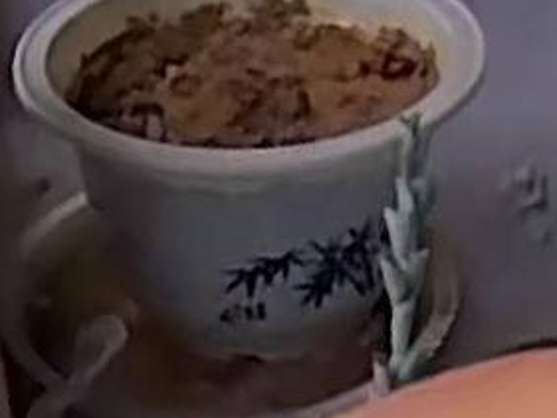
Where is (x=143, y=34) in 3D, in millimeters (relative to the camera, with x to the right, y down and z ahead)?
(-84, -110, 989)

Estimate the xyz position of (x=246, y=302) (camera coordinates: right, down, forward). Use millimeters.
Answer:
(-18, 51, 883)

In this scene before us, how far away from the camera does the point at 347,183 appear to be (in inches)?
32.32

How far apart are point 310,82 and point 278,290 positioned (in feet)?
0.482

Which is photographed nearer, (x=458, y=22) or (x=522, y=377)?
(x=522, y=377)

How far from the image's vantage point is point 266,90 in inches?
37.22

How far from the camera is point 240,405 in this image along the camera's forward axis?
87.4cm

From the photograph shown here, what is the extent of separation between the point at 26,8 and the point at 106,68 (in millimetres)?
717

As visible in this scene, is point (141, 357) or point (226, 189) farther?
point (141, 357)

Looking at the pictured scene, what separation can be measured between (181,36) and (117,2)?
0.210 ft

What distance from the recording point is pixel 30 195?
1.088 metres

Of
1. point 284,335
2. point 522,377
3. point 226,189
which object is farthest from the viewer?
point 284,335

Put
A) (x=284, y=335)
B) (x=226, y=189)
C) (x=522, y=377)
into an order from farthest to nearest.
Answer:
(x=284, y=335) > (x=226, y=189) > (x=522, y=377)

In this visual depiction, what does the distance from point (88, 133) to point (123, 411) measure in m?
0.147

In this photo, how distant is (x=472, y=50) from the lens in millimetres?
918

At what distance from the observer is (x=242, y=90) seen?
939mm

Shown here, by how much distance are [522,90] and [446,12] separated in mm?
529

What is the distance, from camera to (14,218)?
1085 millimetres

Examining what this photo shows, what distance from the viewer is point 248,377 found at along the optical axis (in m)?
0.913

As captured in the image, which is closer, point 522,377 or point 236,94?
point 522,377

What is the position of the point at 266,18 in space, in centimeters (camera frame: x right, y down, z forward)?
(-0.7, -12.3, 101.7)

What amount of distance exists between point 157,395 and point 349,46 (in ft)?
0.851

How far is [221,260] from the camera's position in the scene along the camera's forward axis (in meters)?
0.862
